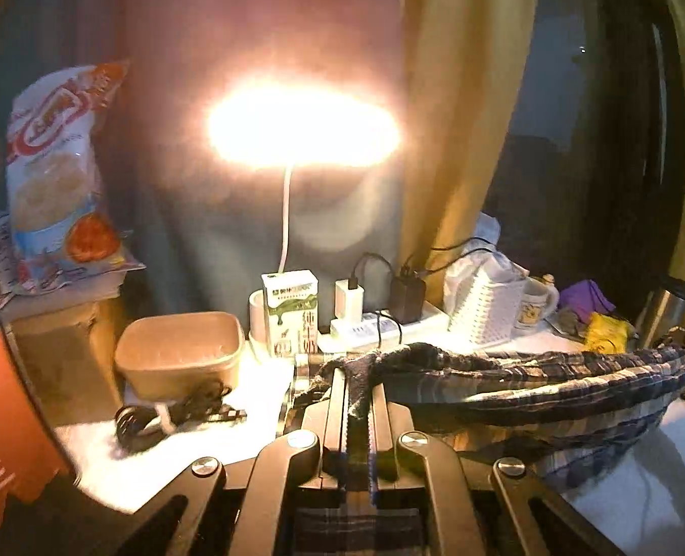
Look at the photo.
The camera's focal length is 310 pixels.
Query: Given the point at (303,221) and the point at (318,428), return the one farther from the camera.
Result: The farther one is the point at (303,221).
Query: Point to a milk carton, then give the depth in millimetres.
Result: (292,315), 378 mm
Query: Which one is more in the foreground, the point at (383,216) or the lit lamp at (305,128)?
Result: The lit lamp at (305,128).
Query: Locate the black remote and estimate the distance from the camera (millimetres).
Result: I'd need a view that shows the black remote, and this one doesn't.
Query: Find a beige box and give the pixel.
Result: (181,350)
